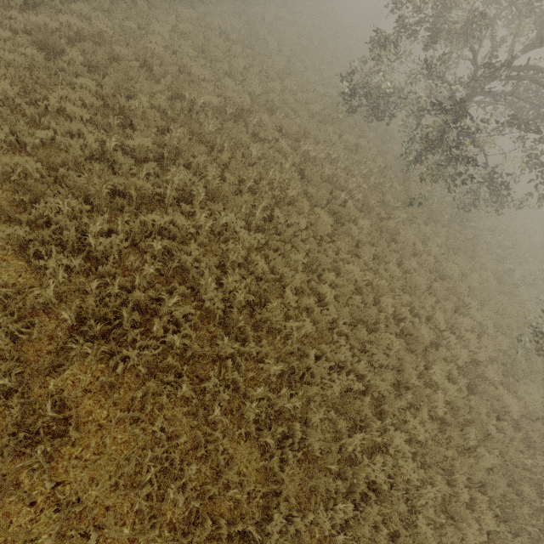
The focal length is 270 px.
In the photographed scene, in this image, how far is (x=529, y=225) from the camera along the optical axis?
20.3 meters

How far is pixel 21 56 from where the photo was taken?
22.5ft

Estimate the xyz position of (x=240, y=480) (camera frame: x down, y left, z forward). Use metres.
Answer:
(3.52, 0.52, 4.59)

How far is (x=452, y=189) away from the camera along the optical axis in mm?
10500

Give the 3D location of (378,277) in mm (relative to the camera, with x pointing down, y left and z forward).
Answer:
(183, -3527, 8992)

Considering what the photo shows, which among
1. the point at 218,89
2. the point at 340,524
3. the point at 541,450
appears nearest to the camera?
the point at 340,524

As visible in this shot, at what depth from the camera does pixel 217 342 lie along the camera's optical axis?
5.12 m

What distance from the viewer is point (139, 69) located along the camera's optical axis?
9.44 metres

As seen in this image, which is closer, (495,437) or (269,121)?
(495,437)

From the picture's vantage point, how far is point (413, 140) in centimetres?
1141

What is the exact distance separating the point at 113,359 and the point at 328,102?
16.4 meters

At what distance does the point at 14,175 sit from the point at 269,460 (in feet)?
24.3

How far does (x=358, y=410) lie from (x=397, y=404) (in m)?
0.99

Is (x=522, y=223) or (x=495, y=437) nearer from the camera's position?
(x=495, y=437)

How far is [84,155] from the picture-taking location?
648 centimetres

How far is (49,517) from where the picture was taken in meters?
3.48

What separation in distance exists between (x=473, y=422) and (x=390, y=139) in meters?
16.0

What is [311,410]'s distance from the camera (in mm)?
5555

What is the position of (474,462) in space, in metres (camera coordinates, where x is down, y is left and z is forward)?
(4.37, -4.64, 6.23)

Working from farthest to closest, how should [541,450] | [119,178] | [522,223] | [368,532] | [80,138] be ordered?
1. [522,223]
2. [541,450]
3. [80,138]
4. [119,178]
5. [368,532]

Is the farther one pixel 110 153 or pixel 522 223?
pixel 522 223

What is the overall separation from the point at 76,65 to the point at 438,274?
13.7 m

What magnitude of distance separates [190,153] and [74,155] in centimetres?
279
